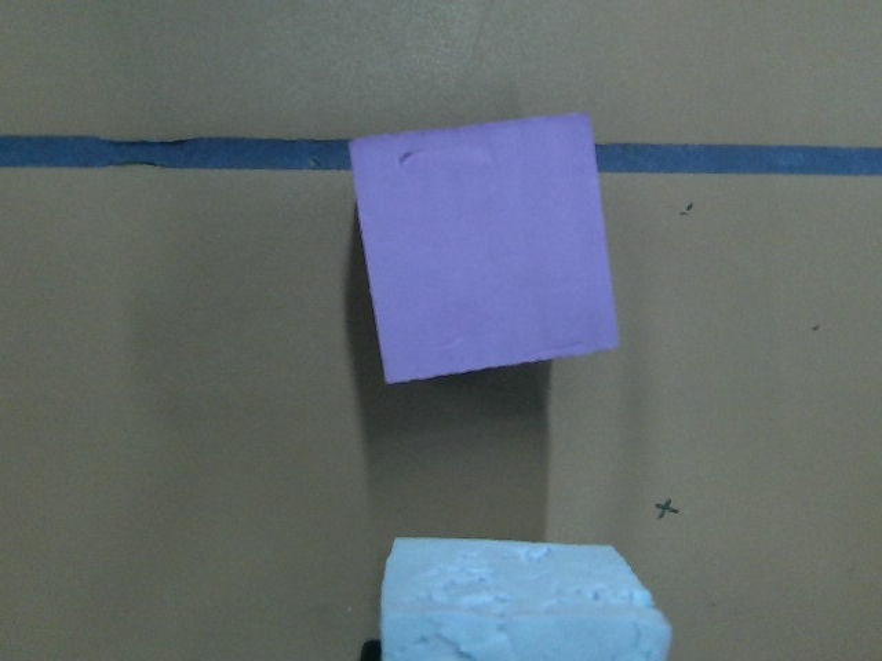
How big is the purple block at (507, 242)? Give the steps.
Actual size ~ 5.9 cm
Edges: (367, 261), (604, 230)
Apparent size = sqrt((604 - 367)**2 + (261 - 230)**2) = 239 px
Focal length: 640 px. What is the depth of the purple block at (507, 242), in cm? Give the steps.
Distance from the camera = focal length * actual size / apparent size = 640 * 5.9 / 239 = 15.8 cm
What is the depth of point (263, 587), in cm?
21.4
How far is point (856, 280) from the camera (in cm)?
23.2
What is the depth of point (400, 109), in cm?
21.2
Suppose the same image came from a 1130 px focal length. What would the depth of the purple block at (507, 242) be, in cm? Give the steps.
Distance from the camera = focal length * actual size / apparent size = 1130 * 5.9 / 239 = 27.9 cm
